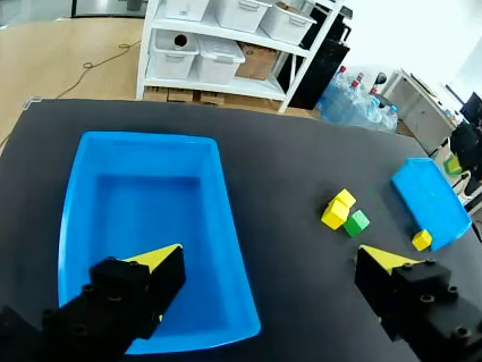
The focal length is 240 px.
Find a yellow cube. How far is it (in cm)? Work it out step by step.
Pixel: (335, 216)
Edges: (328, 226), (343, 203)
Size in the image = √((343 - 328)² + (226 - 203)²) = 27 px
Real size ≈ 4.3 cm
Depth = focal length · real size / size in the image = 240 · 4.3 / 27 = 38.2 cm
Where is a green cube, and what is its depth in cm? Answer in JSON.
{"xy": [357, 221], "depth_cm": 35.8}
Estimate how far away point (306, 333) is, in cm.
23.6
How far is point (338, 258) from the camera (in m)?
0.331
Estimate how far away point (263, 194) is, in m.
0.358
